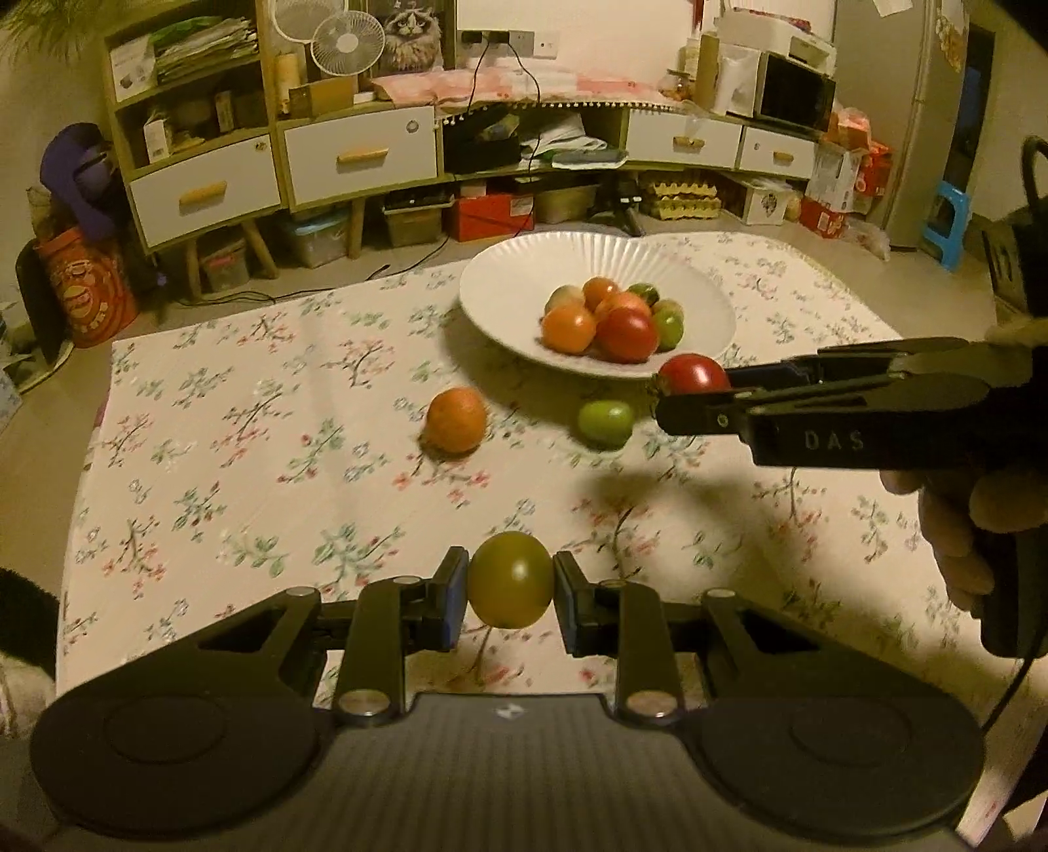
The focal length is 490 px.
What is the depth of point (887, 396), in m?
0.12
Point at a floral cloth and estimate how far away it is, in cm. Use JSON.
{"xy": [256, 459], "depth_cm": 27.7}
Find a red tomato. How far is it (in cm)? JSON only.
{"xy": [627, 335], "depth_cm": 29.7}
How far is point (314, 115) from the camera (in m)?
0.85
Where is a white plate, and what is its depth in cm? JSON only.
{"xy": [507, 285], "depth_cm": 37.4}
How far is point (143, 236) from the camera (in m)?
0.84
